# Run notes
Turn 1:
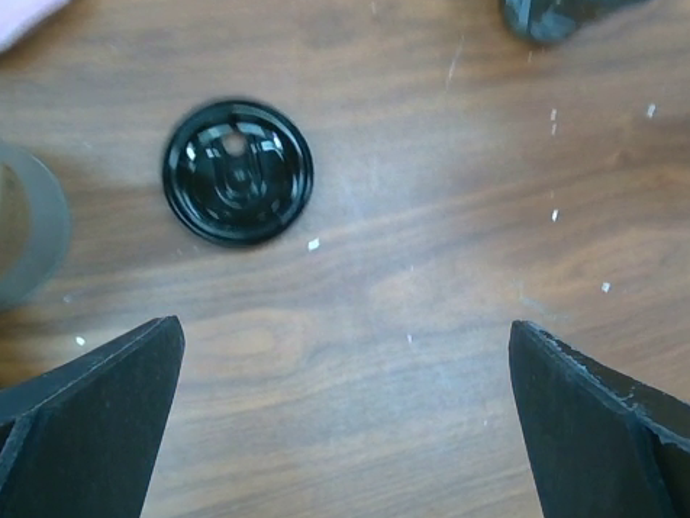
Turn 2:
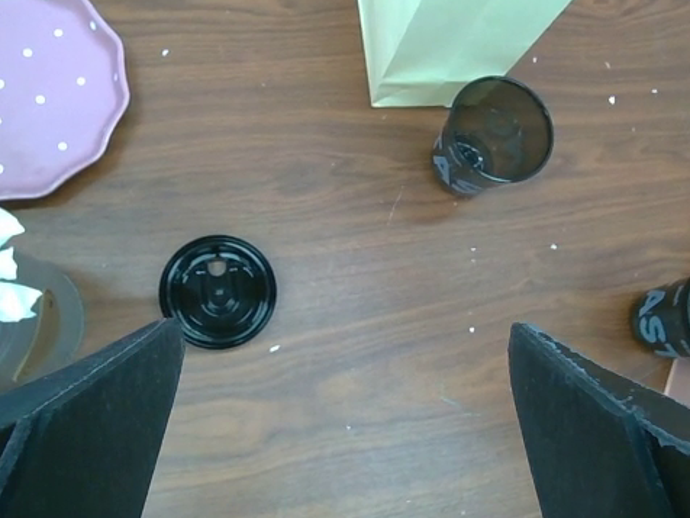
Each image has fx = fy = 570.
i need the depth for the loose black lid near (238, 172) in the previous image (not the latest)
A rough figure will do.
From the lens, the loose black lid near (238, 172) in the previous image (not the latest) is about 0.35 m away.
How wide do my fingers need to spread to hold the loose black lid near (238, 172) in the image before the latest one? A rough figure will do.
The real-world width of the loose black lid near (238, 172) in the image before the latest one is close to 0.09 m.
